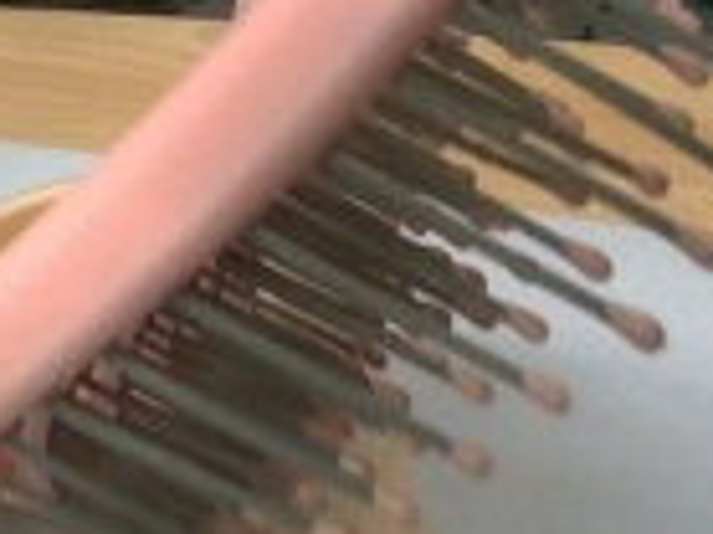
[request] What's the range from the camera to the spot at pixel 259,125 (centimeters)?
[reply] about 7.6 cm
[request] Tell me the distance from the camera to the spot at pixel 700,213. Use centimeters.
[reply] about 32.6 cm
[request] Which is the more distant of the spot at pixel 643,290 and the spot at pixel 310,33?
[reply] the spot at pixel 643,290
